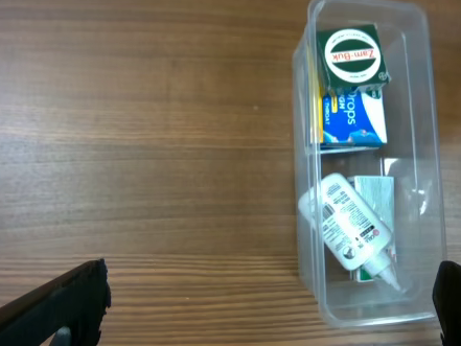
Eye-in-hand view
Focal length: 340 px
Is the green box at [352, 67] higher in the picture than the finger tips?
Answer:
Yes.
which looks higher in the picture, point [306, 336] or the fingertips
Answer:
The fingertips are higher in the picture.
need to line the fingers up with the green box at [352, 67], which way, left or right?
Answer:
I'd say right.
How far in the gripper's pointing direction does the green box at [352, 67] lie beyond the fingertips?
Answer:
Estimated 0.261 meters.
